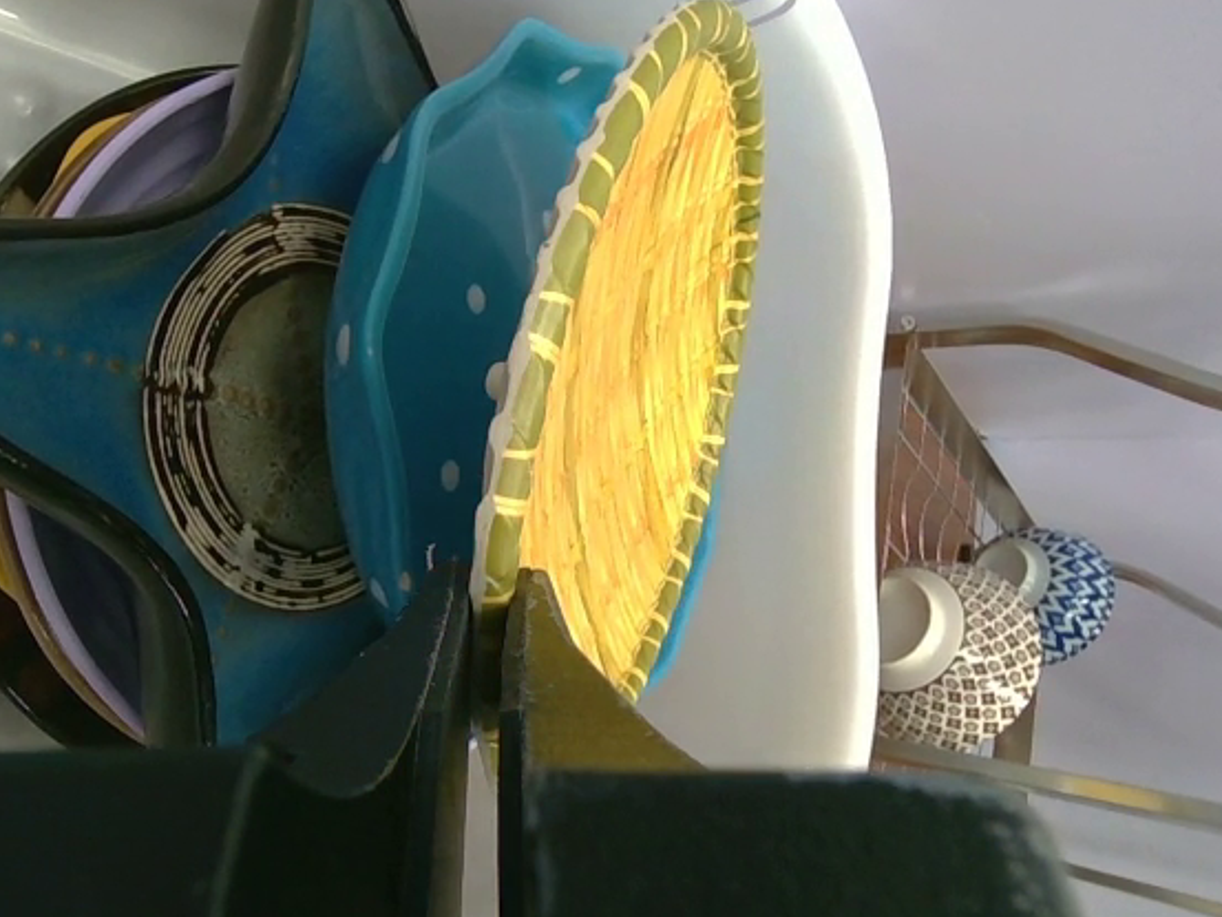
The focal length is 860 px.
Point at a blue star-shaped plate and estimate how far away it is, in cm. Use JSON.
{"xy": [62, 321], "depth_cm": 15.9}
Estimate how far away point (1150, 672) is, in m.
0.81
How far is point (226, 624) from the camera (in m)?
0.20
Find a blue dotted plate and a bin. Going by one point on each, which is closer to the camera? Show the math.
Blue dotted plate: at (429, 321), depth: about 19.7 cm
Bin: at (814, 345), depth: about 30.9 cm
Depths: 19.7 < 30.9
Closer: blue dotted plate
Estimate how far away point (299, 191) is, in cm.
21.3
